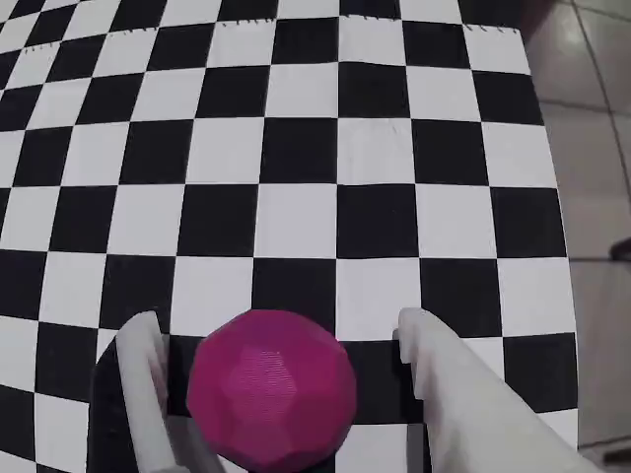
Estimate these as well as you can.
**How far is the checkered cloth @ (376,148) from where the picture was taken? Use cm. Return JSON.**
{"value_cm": 14.3}

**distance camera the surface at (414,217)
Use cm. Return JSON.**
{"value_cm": 13.6}

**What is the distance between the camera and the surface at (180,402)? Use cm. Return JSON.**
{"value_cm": 11.6}

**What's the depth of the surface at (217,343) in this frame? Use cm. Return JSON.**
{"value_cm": 9.5}

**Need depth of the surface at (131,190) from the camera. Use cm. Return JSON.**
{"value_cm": 13.5}

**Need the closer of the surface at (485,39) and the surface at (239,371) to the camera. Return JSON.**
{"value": "surface at (239,371)"}

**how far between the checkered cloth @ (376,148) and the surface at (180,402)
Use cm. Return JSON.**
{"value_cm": 8.2}

